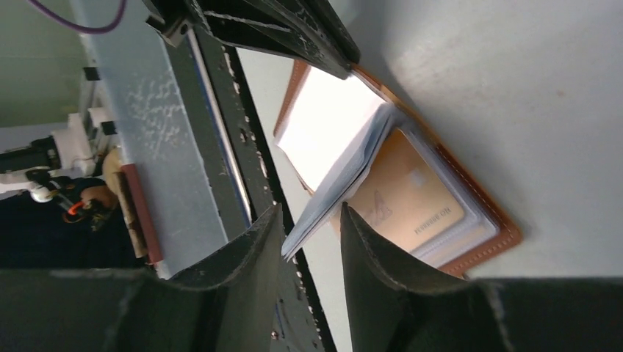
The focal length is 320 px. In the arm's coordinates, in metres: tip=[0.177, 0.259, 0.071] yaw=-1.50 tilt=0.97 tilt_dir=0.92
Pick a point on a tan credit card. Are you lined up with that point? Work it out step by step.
Tan credit card: pixel (407, 193)
Where the gripper would land if it went straight down: (332, 203)
Error right in the image ≈ 0.022 m
Error up in the image ≈ 0.003 m
Image right, in the arm's axes = (cos(yaw), sin(yaw)) = (cos(-1.50), sin(-1.50)) = (0.071, -0.997)
Image up, in the arm's axes = (-sin(yaw), cos(yaw)) = (0.997, 0.071)
Move = error right × image right + error up × image up = 0.022 × (0.071, -0.997) + 0.003 × (0.997, 0.071) = (0.005, -0.022) m
New position = tip + move = (0.177, 0.259) + (0.005, -0.022) = (0.182, 0.237) m
Distance to move = √(0.005² + (-0.022)²) = 0.023 m
Lined up (within 0.02 m)? 0.023 ≥ 0.02, so no
